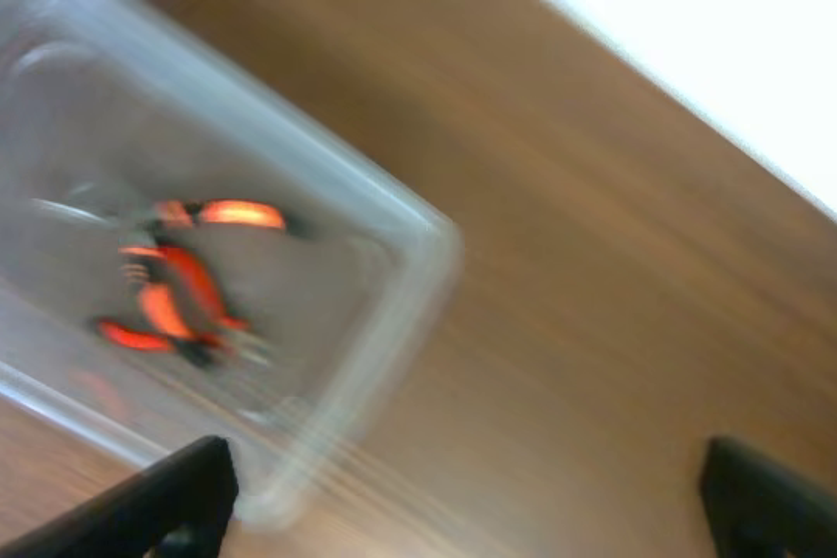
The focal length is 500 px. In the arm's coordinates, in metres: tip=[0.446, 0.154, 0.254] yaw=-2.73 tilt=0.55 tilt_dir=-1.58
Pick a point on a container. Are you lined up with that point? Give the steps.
Container: pixel (121, 123)
Where the gripper would land: (369, 352)
Error right in the image ≈ -0.167 m
Error up in the image ≈ 0.155 m
Image right, in the arm's axes = (cos(yaw), sin(yaw)) = (cos(-2.73), sin(-2.73)) = (-0.916, -0.400)
Image up, in the arm's axes = (-sin(yaw), cos(yaw)) = (0.400, -0.916)
Move = error right × image right + error up × image up = -0.167 × (-0.916, -0.400) + 0.155 × (0.400, -0.916) = (0.215, -0.075) m
Target = tip + move = (0.446, 0.154) + (0.215, -0.075) = (0.661, 0.079) m
Length of the move = √(0.215² + (-0.075)²) = 0.228 m
Lined up (within 0.02 m)? 0.228 ≥ 0.02, so no
